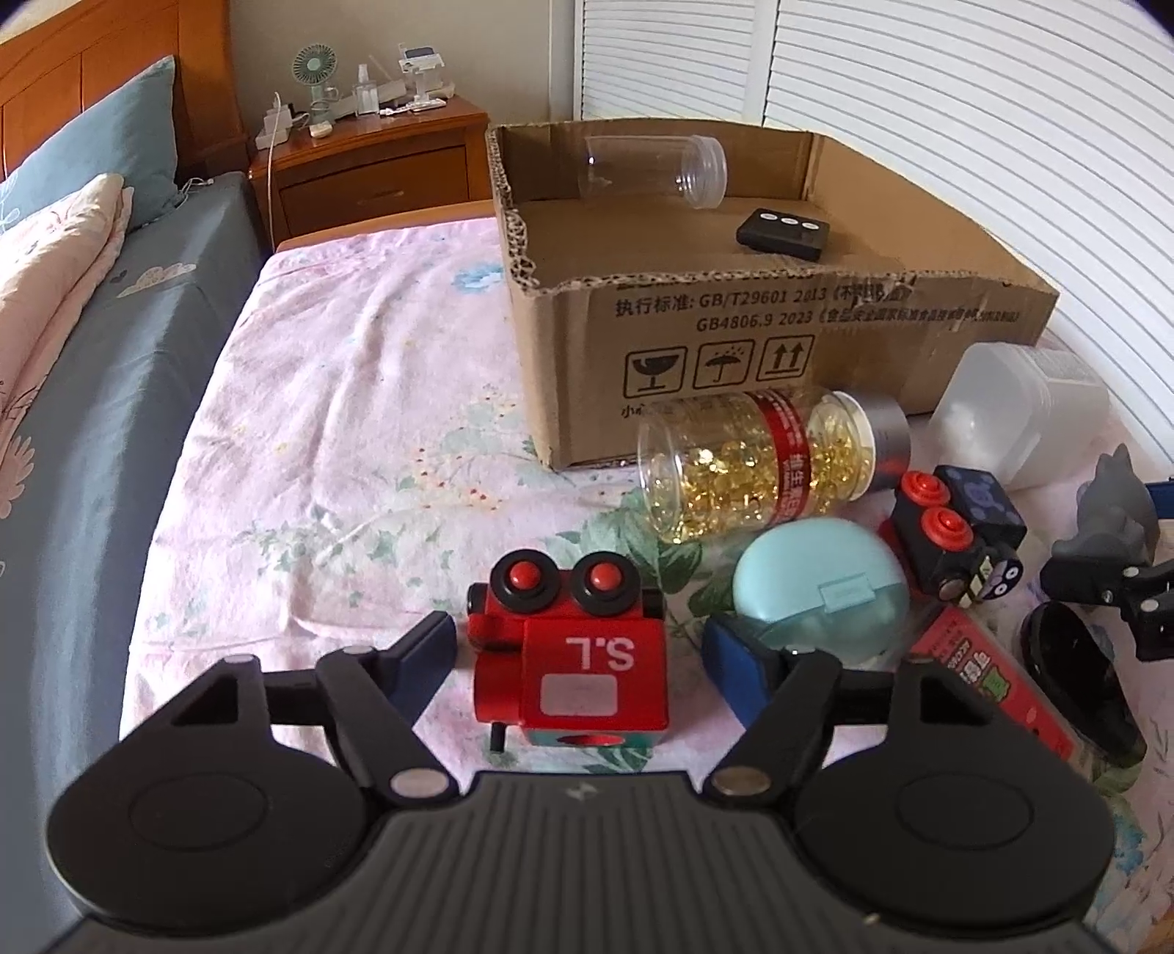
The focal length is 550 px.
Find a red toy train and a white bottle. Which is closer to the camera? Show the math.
Red toy train: pixel (572, 664), depth ≈ 12.5 cm
White bottle: pixel (365, 94), depth ≈ 87.7 cm
Comparison: 12.5 < 87.7
Closer: red toy train
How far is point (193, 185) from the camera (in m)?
0.75
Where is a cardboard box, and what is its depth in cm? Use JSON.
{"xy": [637, 299], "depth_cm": 14.5}
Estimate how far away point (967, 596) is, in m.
0.14
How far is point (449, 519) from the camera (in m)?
0.18
